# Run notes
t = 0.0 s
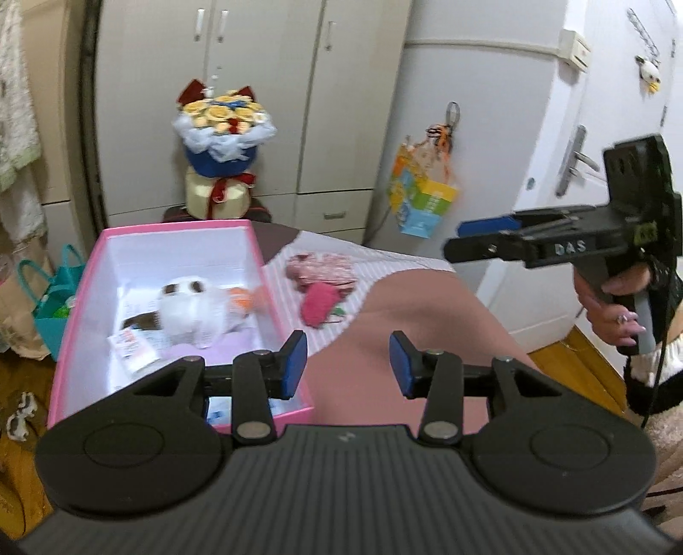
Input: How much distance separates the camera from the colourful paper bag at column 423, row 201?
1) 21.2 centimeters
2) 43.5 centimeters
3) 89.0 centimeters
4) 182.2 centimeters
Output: 3
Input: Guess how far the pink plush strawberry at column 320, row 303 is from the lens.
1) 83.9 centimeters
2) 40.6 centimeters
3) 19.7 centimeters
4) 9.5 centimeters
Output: 2
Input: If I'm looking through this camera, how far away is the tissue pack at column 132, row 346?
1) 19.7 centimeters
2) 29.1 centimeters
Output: 2
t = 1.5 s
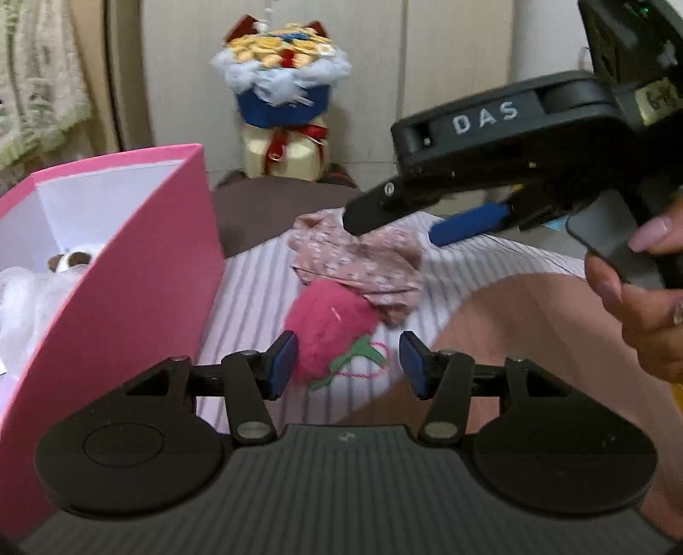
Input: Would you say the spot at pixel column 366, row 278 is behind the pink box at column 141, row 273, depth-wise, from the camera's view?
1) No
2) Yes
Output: 2
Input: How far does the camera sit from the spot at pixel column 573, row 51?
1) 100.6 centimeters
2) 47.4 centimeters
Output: 2
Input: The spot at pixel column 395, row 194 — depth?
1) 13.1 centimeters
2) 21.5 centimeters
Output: 1
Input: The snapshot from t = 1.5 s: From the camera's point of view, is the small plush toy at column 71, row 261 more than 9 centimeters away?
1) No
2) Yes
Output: 2
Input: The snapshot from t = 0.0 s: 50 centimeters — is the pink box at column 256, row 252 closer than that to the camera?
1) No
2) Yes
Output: 2
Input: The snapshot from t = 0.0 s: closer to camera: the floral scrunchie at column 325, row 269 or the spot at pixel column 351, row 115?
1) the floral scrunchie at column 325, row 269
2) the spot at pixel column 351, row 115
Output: 1
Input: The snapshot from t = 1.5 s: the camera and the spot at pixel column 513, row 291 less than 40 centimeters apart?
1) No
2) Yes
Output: 2
